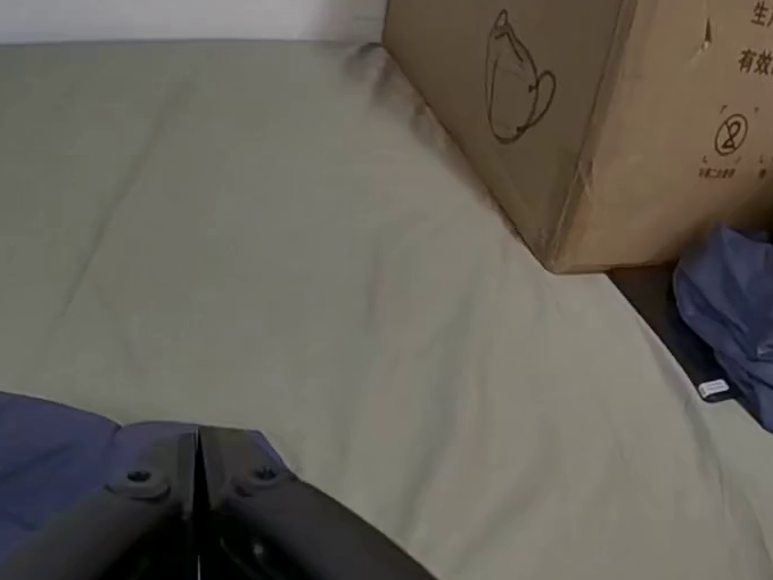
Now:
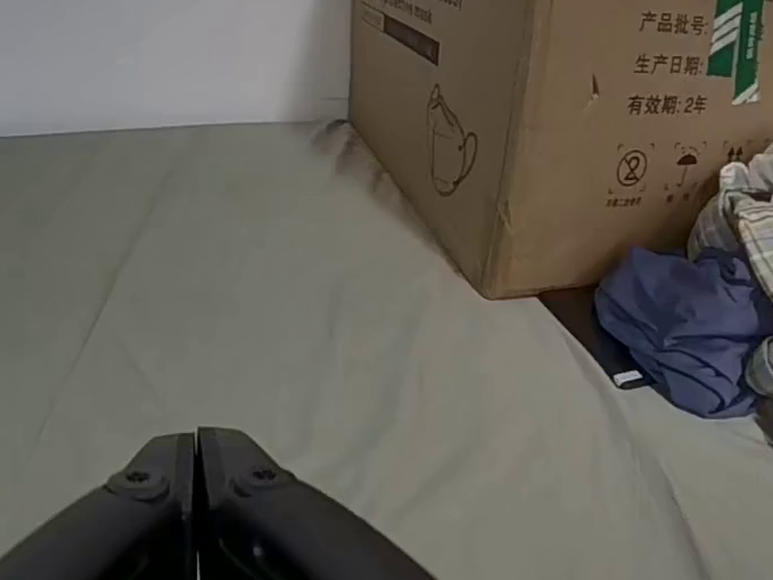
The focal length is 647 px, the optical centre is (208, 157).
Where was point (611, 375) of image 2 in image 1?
[696, 383]
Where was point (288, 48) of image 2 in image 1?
out of view
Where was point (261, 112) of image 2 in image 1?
[284, 28]
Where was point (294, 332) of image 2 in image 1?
[327, 303]
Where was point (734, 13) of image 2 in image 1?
out of view
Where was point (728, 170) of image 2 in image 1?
out of view
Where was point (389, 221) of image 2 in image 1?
[436, 167]
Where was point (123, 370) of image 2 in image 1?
[114, 346]
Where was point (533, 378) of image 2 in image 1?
[610, 382]
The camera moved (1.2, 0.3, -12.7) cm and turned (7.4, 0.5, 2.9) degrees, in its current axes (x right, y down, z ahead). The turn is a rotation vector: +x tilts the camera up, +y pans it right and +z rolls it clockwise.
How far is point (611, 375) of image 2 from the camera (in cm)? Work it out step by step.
Same point in image 1: (696, 383)
Lens distortion: too large to triangulate
Depth ≈ 48.5 cm
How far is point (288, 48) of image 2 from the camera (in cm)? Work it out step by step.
Same point in image 1: out of view, so can't triangulate
Depth ≈ 114.9 cm
